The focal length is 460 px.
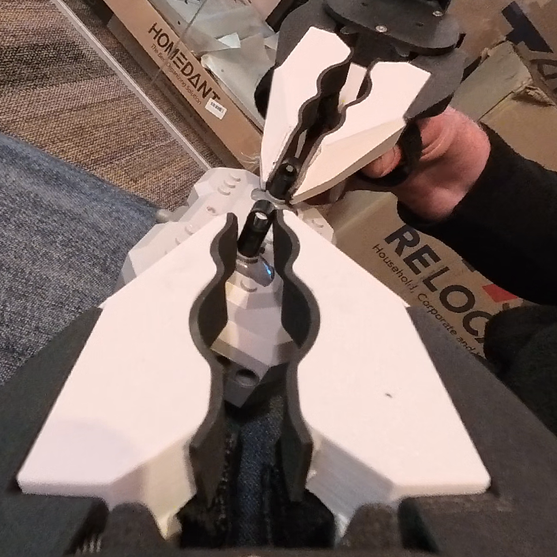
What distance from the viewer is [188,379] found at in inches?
3.08

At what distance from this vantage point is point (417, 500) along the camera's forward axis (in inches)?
2.49

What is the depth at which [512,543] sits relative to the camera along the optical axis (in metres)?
0.059

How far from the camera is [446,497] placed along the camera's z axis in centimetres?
6.4

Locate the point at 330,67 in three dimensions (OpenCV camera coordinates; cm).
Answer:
(2.3, -10.0, 21.7)

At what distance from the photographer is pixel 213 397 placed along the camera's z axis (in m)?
0.075

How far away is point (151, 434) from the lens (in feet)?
0.227

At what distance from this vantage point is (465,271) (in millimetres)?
1350

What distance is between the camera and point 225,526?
13.8 cm

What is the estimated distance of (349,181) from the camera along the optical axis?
0.263 metres
